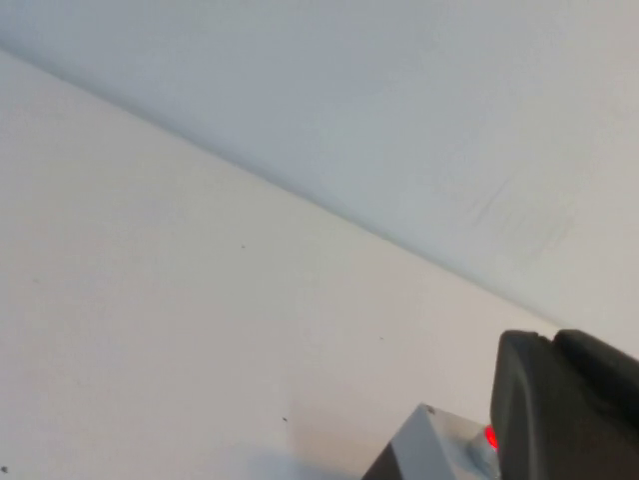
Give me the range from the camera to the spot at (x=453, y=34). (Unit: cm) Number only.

63.0

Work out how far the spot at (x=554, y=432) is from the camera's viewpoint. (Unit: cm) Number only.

8.0

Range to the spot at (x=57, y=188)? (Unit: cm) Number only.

48.9

